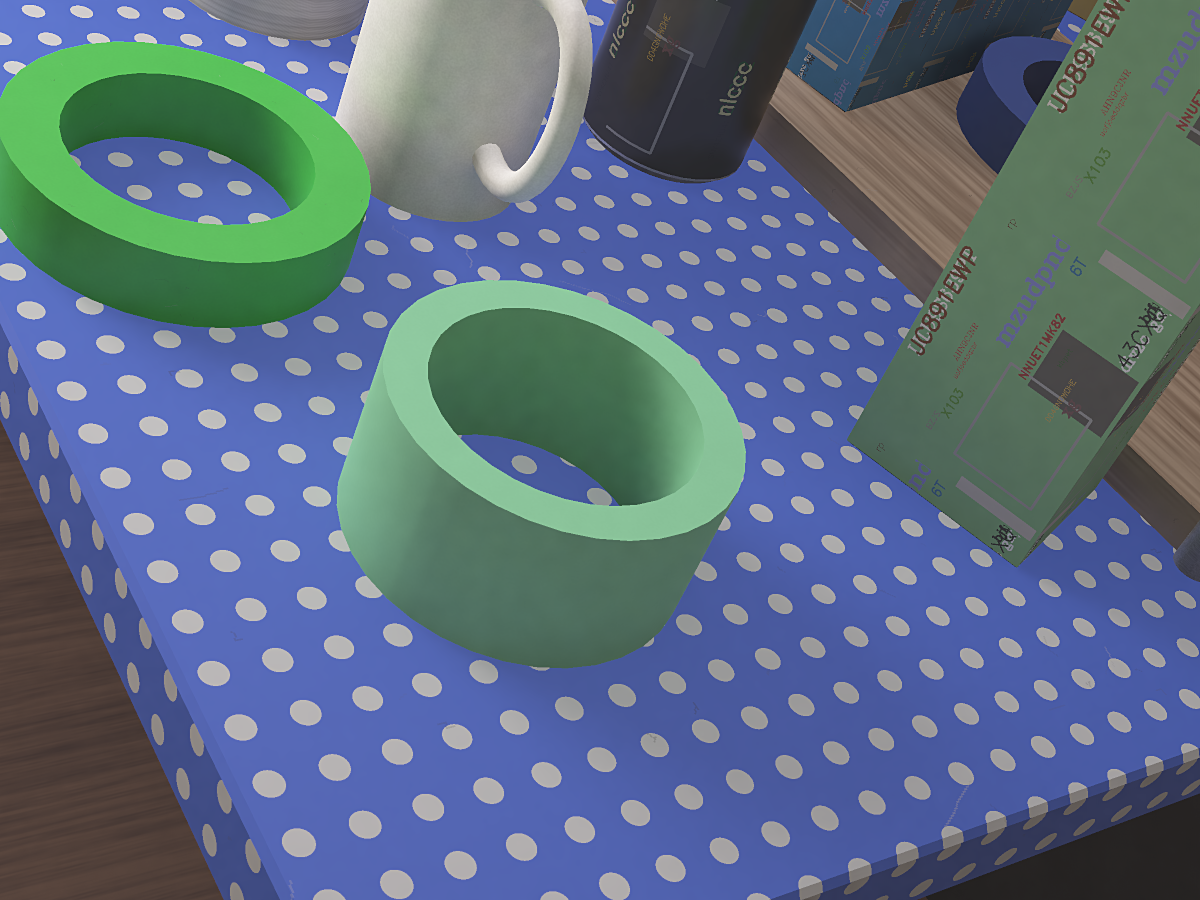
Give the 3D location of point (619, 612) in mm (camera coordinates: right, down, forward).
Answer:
(5, 41, 464)

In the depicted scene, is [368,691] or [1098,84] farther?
[1098,84]

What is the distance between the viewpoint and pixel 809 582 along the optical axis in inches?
20.94

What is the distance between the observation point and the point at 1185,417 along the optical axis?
0.642m

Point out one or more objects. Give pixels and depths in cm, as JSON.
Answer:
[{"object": "mug", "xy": [466, 101], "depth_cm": 57.5}]

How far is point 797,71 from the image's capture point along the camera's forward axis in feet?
2.412

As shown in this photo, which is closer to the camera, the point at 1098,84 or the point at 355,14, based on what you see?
the point at 1098,84

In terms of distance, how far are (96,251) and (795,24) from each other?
0.870 ft

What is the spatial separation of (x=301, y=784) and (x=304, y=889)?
2.8 cm

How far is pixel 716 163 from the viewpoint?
67.1 cm

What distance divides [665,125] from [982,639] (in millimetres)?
226

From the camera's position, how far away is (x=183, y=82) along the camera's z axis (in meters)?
0.573

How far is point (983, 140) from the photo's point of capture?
2.419ft

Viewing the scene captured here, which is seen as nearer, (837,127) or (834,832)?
(834,832)

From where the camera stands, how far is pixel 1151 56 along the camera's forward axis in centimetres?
48.7

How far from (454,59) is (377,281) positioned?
7.3 cm

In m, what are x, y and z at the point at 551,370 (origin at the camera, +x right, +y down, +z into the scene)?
(-0.014, -0.023, 0.517)

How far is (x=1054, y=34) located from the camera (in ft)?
2.834
